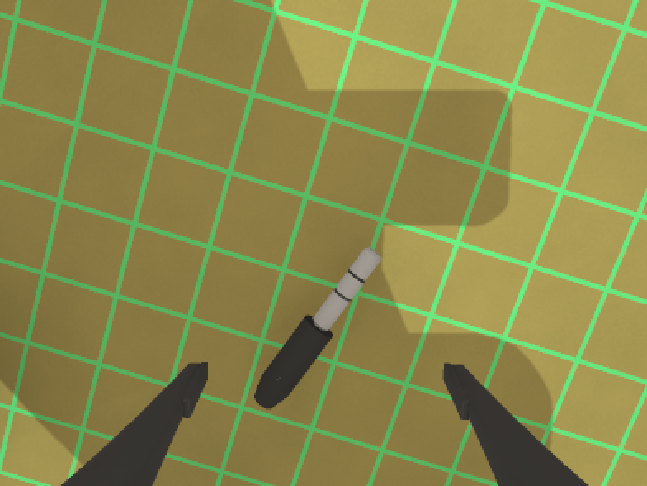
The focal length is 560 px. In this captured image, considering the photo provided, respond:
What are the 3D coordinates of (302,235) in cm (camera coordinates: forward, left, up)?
(18.2, 0.7, 0.2)

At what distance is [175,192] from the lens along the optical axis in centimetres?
18.0

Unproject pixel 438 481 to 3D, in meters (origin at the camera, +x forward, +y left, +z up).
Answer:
(0.197, -0.040, -0.083)

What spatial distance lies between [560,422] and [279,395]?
3.75 inches

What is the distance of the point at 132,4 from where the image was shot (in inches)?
6.68

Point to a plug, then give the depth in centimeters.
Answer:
(312, 336), 17.7 centimeters

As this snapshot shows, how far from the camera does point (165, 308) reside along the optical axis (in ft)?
0.615

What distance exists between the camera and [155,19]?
0.170 metres

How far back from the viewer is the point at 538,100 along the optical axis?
173mm

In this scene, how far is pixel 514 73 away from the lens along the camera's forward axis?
171 millimetres

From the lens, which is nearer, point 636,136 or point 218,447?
point 636,136

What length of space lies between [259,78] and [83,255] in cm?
8.2

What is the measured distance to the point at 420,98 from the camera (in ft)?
0.569

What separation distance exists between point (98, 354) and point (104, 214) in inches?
1.91

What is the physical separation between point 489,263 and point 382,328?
1.59 inches

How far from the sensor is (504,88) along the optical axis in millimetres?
172
